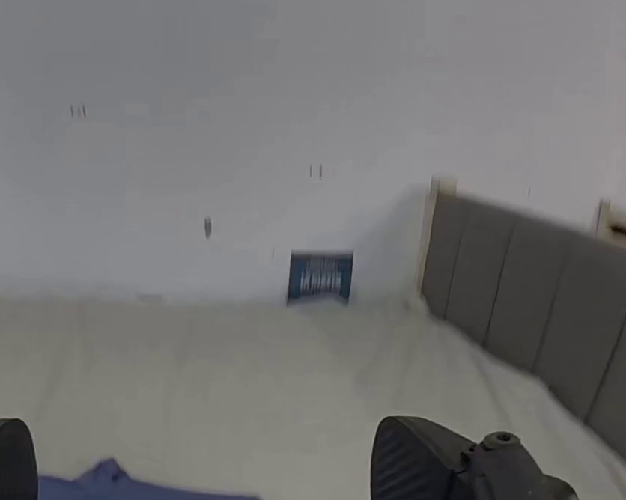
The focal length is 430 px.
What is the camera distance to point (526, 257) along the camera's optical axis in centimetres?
76.1

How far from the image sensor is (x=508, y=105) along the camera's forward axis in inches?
48.30

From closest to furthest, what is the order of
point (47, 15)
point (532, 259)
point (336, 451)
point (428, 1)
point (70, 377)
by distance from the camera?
point (336, 451), point (70, 377), point (532, 259), point (47, 15), point (428, 1)

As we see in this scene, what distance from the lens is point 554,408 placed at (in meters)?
0.604

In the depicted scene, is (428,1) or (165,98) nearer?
(165,98)

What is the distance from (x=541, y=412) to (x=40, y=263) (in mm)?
1161

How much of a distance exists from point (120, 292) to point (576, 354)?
40.55 inches

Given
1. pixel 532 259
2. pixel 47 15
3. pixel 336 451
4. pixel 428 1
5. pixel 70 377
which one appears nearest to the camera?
pixel 336 451

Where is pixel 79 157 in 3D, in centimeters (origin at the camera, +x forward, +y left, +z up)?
(92.5, 57.1, 23.2)

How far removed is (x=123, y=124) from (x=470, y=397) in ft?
3.132

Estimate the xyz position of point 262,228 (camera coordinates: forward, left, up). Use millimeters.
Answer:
(1103, 131, 55)

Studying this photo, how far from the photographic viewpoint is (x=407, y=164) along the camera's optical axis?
3.850ft

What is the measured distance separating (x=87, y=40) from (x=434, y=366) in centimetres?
107.7

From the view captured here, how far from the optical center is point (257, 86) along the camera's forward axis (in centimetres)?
101.0

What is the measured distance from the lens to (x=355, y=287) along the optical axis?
1216mm

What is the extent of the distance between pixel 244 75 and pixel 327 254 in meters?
0.521

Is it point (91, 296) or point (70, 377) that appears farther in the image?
point (91, 296)

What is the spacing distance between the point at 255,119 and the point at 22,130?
603 mm

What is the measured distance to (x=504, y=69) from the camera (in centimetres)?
119.4

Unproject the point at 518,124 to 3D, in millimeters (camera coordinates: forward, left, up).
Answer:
(1252, -676, 382)

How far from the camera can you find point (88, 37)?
33.75 inches

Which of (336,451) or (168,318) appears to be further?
(168,318)

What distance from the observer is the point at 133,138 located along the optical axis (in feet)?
3.128
